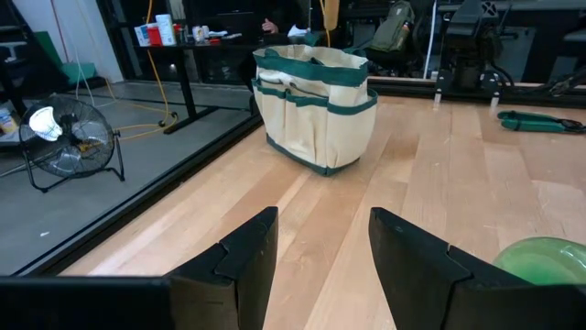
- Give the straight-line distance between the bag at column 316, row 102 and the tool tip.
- 26.7 cm
